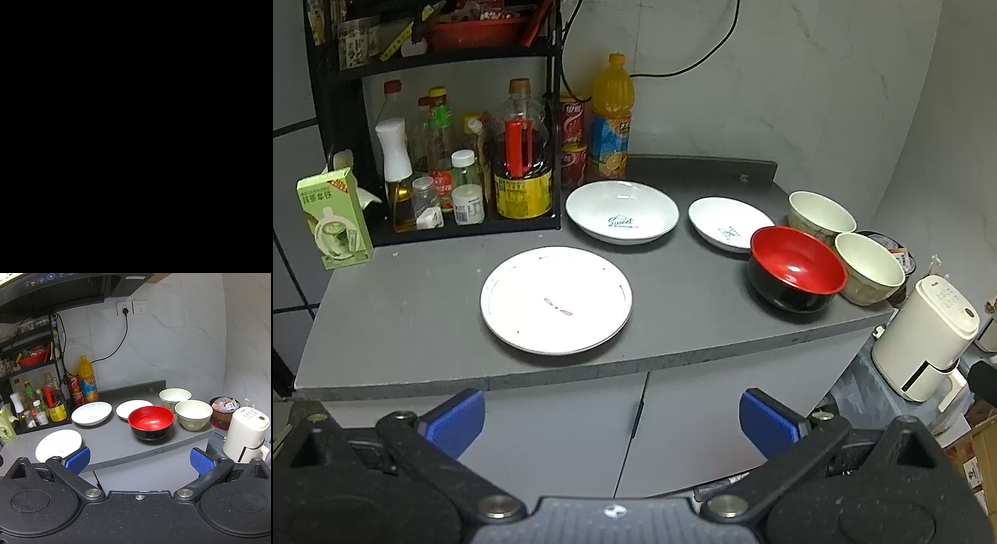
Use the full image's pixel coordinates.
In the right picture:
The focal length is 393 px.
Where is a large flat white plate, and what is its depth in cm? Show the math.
Pixel: (556, 299)
Opposite edges: (479, 301), (632, 301)
Apparent size = 632 - 479 = 153 px
True size ≈ 19.7 cm
Depth = focal length × true size / apparent size = 393 × 19.7 / 153 = 50.6 cm
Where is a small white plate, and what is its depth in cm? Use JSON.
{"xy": [728, 224], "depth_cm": 72.5}
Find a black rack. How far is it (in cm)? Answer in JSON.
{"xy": [434, 78], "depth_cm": 59.7}
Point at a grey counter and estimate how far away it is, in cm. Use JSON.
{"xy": [417, 315], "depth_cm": 49.5}
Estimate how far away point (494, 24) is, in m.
0.448
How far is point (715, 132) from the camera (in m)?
0.831
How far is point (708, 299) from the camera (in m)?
0.570
